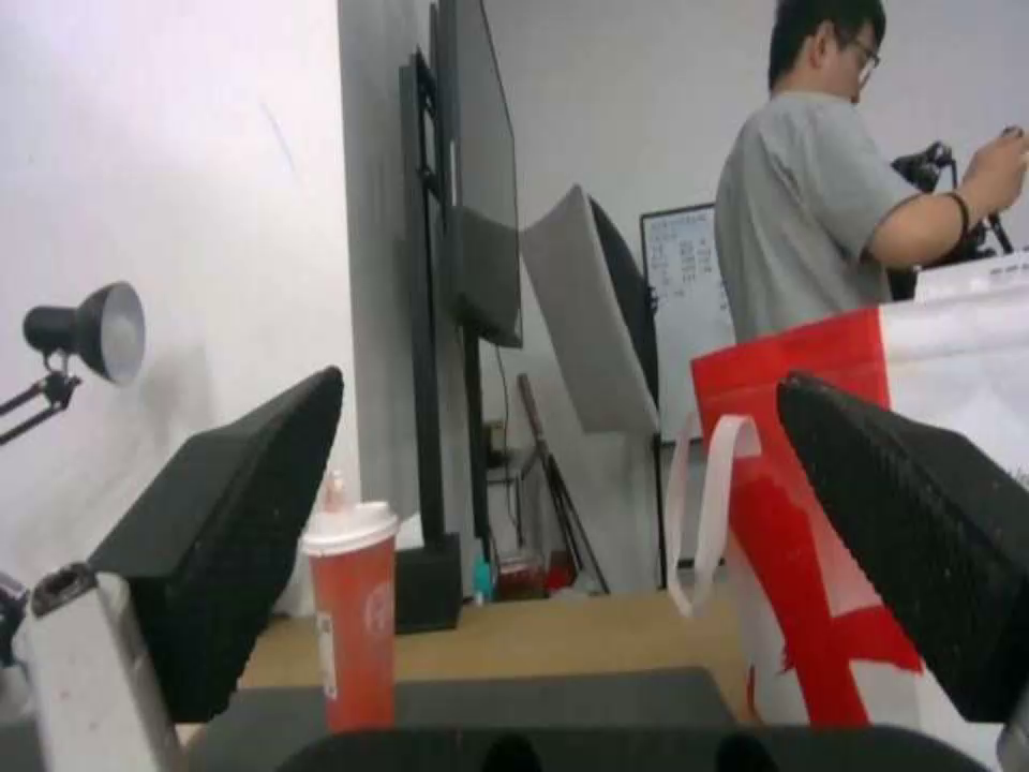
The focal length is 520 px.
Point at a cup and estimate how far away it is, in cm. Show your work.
Pixel: (353, 612)
Endpoints: (314, 602), (394, 603)
Apparent span = sqrt((394 - 314)^2 + (603 - 602)^2) = 80 px
Physical span: about 7.2 cm
Depth = focal length * physical span / apparent span = 520 * 7.2 / 80 = 46.8 cm
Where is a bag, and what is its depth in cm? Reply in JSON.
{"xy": [780, 525], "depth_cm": 36.4}
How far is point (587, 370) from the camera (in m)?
2.033
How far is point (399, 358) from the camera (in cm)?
113.0
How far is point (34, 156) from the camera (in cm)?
100.7
